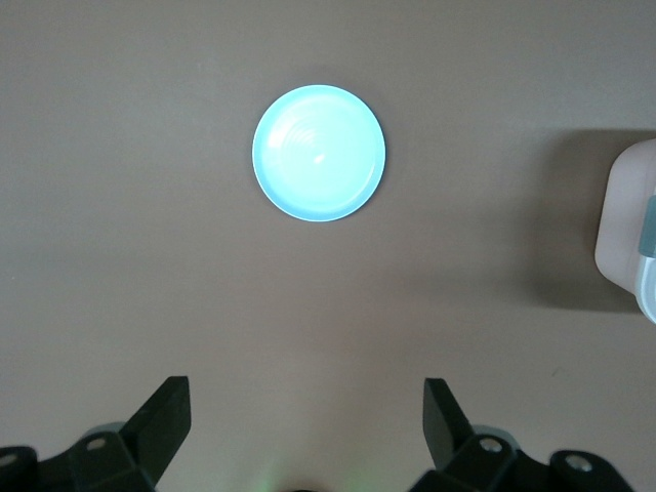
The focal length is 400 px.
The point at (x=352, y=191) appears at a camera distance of 0.57 meters.
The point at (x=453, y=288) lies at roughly 0.60 meters from the camera.
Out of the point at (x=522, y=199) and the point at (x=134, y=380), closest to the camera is the point at (x=522, y=199).
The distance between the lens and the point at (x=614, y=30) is 0.51 meters.
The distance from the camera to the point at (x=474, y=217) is 0.57 meters.
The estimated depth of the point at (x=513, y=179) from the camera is 0.56 meters.
